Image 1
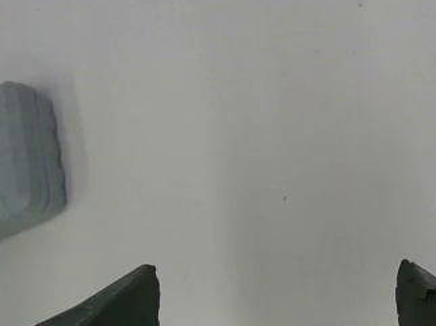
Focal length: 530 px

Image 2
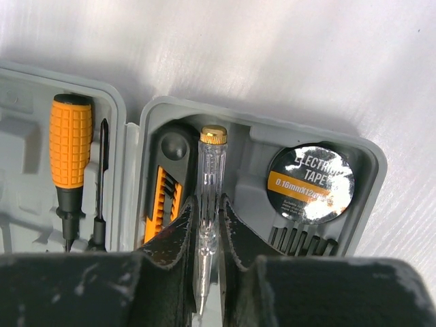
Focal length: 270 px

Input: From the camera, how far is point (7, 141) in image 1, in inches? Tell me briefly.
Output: The camera is 17.9 inches from point (7, 141) in image 1.
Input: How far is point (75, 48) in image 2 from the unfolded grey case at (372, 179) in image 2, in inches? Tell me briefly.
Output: Around 7.1 inches, point to point.
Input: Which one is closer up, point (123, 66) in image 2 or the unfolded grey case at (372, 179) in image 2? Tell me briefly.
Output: Should be the unfolded grey case at (372, 179) in image 2.
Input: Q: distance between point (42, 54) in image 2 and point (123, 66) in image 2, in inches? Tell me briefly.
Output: ~2.2 inches
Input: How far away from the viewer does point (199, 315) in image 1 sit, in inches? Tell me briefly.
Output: I'd say 15.5 inches.
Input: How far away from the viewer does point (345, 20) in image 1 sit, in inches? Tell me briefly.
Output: 15.5 inches.
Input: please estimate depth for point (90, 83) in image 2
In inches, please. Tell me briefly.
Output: It's 5.6 inches away.
